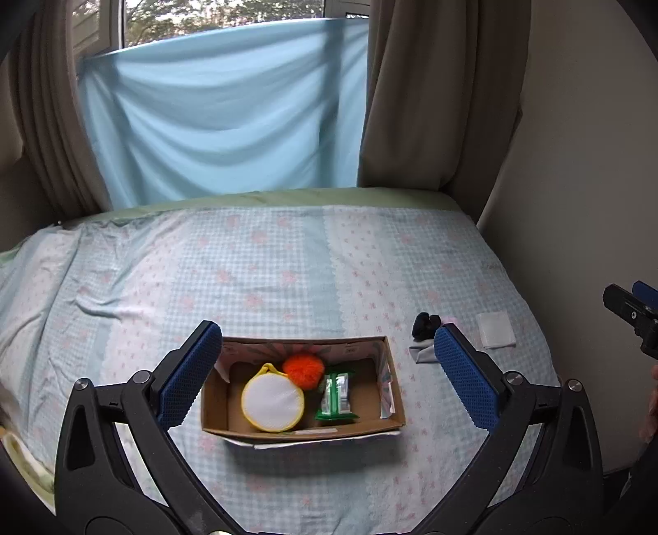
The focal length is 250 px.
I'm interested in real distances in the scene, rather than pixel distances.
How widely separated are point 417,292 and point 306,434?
0.430 metres

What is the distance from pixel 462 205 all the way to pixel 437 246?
0.390 meters

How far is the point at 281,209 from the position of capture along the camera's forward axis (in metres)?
0.790

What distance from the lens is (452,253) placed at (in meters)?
0.703

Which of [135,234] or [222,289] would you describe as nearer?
[222,289]

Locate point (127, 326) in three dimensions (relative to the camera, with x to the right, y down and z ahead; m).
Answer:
(-0.514, 0.190, 0.472)

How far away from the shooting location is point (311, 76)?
0.784m

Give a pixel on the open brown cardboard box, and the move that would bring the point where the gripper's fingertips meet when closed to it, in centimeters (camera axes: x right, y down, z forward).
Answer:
[397,403], offset (10.9, 21.0, 21.6)

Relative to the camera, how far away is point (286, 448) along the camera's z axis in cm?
35.2

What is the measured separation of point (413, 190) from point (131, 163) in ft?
4.159

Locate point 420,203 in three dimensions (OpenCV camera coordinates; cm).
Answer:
(32.9, -17.5, 87.2)

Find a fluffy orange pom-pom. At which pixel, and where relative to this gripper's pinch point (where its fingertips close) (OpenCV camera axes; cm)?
(303,369), offset (-4.4, 16.5, 26.7)

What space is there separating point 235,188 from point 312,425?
1002 millimetres

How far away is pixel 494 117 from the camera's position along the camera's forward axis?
686mm

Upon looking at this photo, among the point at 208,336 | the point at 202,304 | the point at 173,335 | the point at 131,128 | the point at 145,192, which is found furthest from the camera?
the point at 145,192

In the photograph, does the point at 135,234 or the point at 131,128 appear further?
the point at 131,128

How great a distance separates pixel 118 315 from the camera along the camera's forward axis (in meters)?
0.484

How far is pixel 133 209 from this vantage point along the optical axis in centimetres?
77.2

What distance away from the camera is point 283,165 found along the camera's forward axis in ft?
3.412

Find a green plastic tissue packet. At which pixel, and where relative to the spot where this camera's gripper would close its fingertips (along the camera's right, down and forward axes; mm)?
(337, 397), offset (14, 221, 264)
